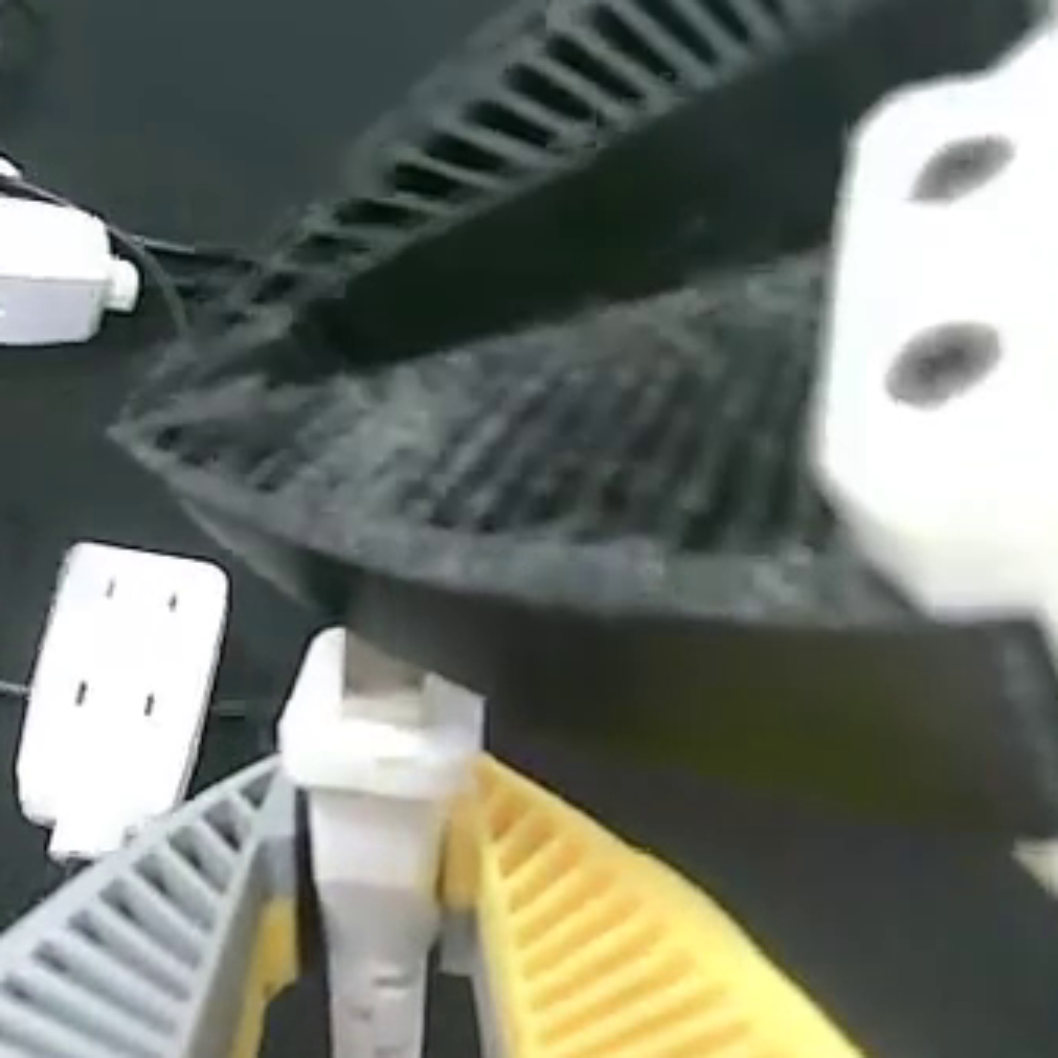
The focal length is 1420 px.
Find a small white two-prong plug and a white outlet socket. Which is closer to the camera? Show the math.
Small white two-prong plug: at (368, 880), depth ≈ 11.9 cm
White outlet socket: at (127, 692), depth ≈ 27.1 cm
Comparison: 11.9 < 27.1
Closer: small white two-prong plug
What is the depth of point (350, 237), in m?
0.11
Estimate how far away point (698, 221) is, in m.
0.10
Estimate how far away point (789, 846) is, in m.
0.30
